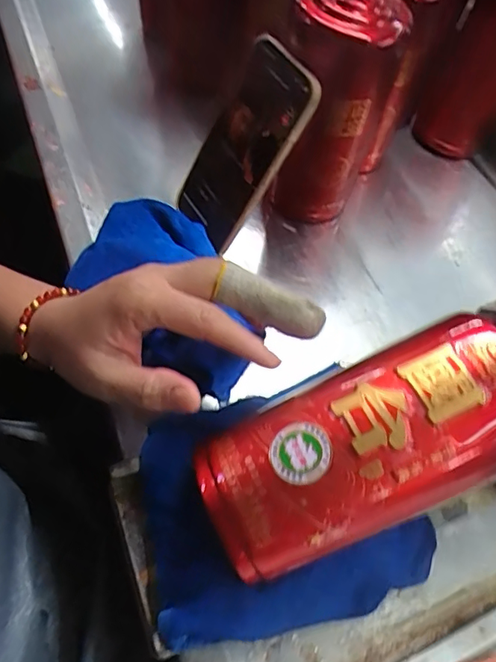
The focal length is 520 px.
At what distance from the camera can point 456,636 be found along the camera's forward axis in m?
0.298

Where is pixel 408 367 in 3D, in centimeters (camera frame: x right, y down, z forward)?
(7.7, 1.7, 24.9)

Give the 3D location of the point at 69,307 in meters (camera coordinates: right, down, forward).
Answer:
(-0.102, -0.013, 0.296)

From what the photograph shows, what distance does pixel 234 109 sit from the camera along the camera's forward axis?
0.380 m

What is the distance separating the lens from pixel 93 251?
39.3cm

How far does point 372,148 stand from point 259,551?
0.381 meters

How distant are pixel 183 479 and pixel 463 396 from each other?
0.526 feet

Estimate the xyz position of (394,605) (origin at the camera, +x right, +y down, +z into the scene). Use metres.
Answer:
(0.089, 0.166, 0.314)

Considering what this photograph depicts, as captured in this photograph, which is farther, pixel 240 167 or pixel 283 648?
pixel 240 167

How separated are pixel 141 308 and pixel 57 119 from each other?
31.0 cm

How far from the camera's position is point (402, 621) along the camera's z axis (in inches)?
12.18

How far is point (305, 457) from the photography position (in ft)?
0.790

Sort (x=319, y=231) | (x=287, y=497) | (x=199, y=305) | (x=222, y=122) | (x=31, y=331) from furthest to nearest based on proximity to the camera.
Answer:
(x=319, y=231), (x=222, y=122), (x=31, y=331), (x=199, y=305), (x=287, y=497)

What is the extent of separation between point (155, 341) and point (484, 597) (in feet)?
0.871

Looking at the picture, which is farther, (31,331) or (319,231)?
(319,231)

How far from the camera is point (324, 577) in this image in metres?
0.276

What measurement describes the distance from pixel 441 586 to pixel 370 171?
1.195 ft

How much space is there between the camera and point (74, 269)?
0.405m

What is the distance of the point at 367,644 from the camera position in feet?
0.985

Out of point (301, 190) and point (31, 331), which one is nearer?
point (31, 331)

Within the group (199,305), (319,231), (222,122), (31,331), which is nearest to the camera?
(199,305)

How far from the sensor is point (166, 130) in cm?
53.0

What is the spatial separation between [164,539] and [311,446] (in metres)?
0.113
